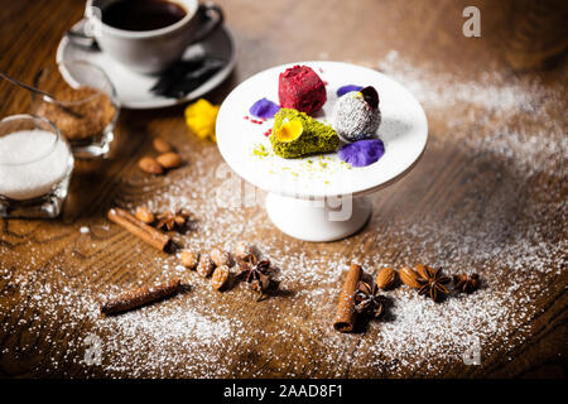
### Tell me the width of the white cake stand in the real world. In inches, please.
Approximately 6.7 in

### Please estimate how far the pink raspberry truffle at (302, 90) lies from the star anise at (255, 274). In inches, please.
Approximately 6.5 in

### What's larger, the star anise at (255, 274) or the cinnamon stick at (140, 297)?
The cinnamon stick

